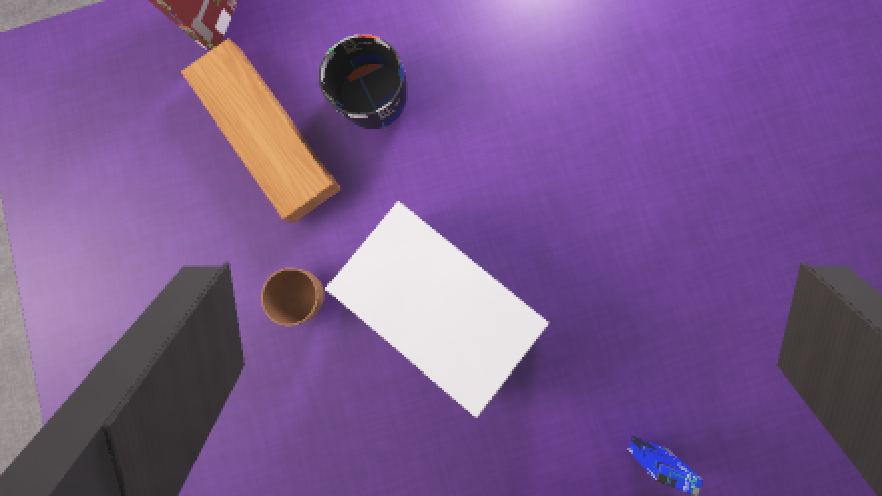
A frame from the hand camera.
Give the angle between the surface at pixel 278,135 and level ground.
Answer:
Around 0 degrees
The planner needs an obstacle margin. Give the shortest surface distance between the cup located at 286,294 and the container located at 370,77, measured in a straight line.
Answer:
Around 13.3 centimetres
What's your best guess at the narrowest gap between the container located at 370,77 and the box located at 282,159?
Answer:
Around 3.9 centimetres
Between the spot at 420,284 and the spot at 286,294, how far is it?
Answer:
Around 15.5 centimetres
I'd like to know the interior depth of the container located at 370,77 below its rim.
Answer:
Around 5.4 centimetres
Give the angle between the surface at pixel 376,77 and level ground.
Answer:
Around 1 degree
